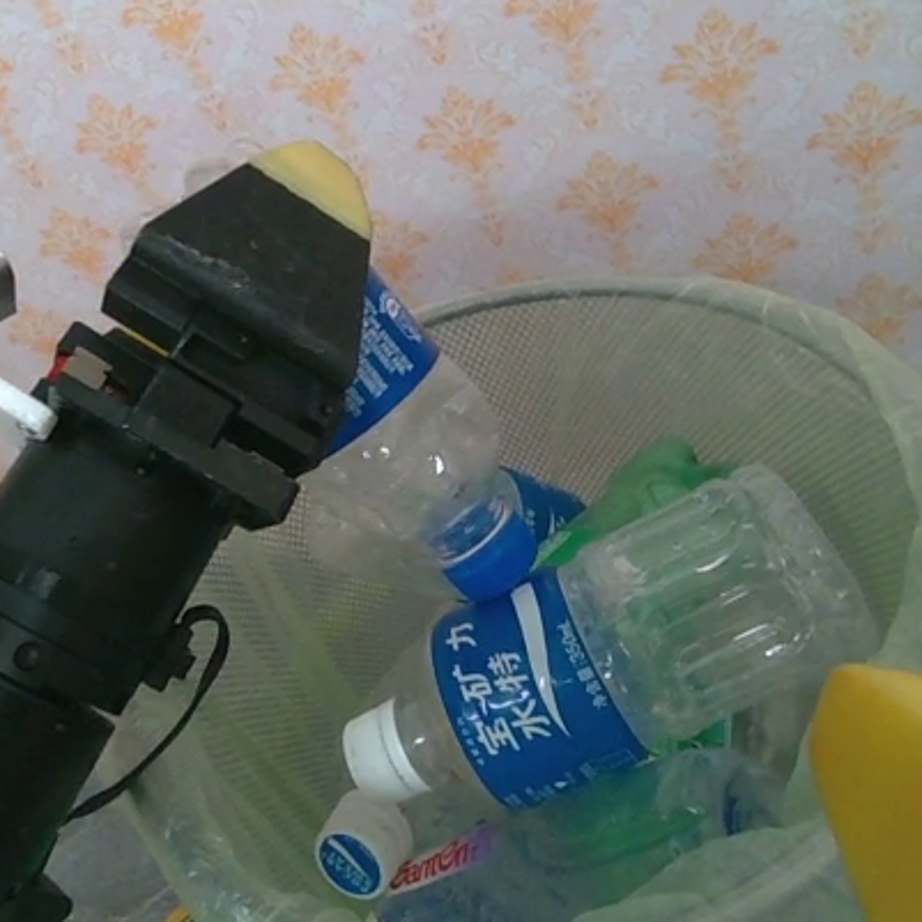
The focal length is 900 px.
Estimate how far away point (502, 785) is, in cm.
26.3
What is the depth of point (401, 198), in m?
0.57
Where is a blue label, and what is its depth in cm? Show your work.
Pixel: (539, 723)
Edge pixels: (481, 605), (573, 788)
Apparent size = √((573 − 481)² + (788 − 605)²) = 205 px
Physical size ≈ 5.8 cm
Distance = focal length × physical size / apparent size = 900 × 5.8 / 205 = 25.5 cm
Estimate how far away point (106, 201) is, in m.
0.61
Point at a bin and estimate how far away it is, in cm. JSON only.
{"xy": [594, 371], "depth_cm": 38.3}
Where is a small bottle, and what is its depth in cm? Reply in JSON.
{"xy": [723, 601], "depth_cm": 24.3}
